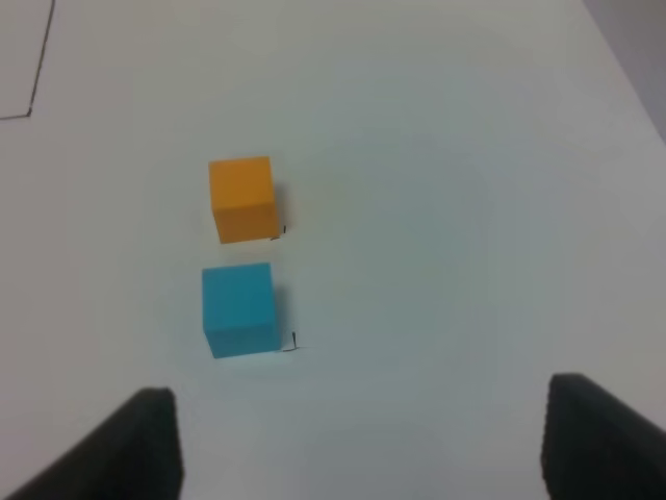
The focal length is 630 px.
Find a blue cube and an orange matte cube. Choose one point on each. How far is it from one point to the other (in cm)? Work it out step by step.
Blue cube: at (239, 302), depth ~ 36.2 cm
Orange matte cube: at (244, 207), depth ~ 40.3 cm
Difference in the image plane ~ 5.7 cm
Depth difference = 40.3 - 36.2 = 4.1 cm
Distance = sqrt(difference in the image plane**2 + depth difference**2) = sqrt(5.7**2 + 4.1**2) = 7.0 cm
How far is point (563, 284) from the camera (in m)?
0.415
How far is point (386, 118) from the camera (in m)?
0.502
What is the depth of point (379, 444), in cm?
35.6
